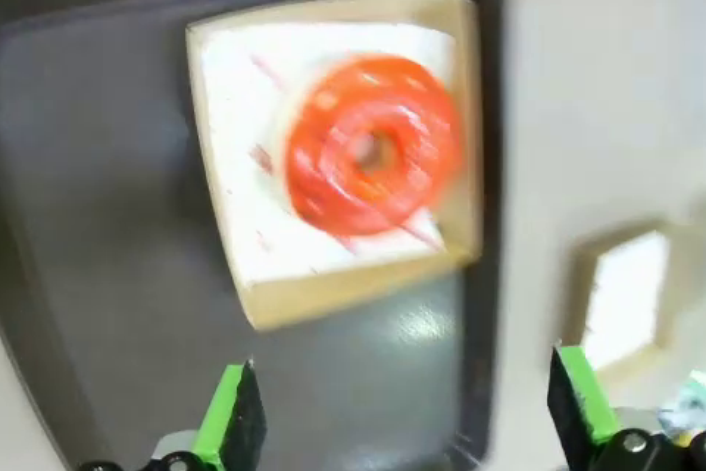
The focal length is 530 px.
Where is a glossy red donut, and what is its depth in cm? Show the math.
Location: (383, 102)
Edges: (301, 218), (438, 81)
Size in the image = √((438 - 301)² + (218 - 81)²) = 194 px
True size ≈ 9.1 cm
Depth = focal length × true size / size in the image = 530 × 9.1 / 194 = 24.9 cm
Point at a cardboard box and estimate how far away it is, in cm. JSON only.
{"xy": [274, 303], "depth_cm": 25.9}
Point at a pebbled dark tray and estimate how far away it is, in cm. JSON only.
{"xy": [62, 62], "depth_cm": 20.6}
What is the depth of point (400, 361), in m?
0.343
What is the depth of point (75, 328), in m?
0.242
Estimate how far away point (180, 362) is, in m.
0.274
